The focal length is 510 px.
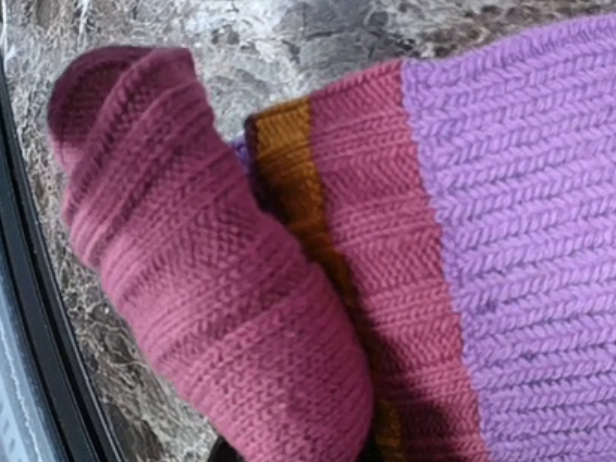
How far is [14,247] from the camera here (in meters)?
0.215

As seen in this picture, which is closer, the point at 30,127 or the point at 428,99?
the point at 428,99

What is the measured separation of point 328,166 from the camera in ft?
0.243

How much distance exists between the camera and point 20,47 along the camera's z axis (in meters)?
0.225

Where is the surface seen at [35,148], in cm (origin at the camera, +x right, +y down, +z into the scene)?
(-11.9, -3.7, 20.1)

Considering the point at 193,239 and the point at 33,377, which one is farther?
the point at 33,377

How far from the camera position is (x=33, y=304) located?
0.649 ft

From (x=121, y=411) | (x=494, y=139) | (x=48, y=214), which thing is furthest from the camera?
(x=48, y=214)

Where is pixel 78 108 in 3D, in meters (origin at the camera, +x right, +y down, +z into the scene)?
(-0.032, -0.018, 0.067)

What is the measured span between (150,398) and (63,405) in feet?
0.221

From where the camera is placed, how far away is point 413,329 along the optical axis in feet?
0.226

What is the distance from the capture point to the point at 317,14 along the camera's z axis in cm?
10.5

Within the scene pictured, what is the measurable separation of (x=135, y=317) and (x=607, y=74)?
69 mm

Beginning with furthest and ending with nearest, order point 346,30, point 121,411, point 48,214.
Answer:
point 48,214 → point 121,411 → point 346,30

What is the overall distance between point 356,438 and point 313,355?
1.3 centimetres

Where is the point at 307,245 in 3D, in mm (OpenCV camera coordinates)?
(0, 2, 76)

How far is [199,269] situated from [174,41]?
0.323 ft

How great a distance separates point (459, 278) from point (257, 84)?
71 millimetres

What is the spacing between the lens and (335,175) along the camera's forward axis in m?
0.073

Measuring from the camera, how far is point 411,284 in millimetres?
69

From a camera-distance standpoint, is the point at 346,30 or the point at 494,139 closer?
the point at 494,139

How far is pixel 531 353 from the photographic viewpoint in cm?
6.0
